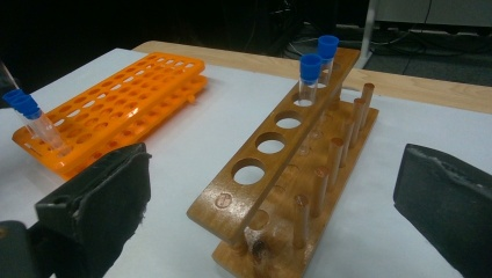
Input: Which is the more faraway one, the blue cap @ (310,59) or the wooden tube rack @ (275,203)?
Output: The wooden tube rack
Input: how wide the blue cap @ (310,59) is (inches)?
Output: 0.6 inches
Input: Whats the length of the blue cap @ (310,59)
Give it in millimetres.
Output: 20 millimetres
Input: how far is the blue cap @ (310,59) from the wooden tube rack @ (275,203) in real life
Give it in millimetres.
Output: 126 millimetres
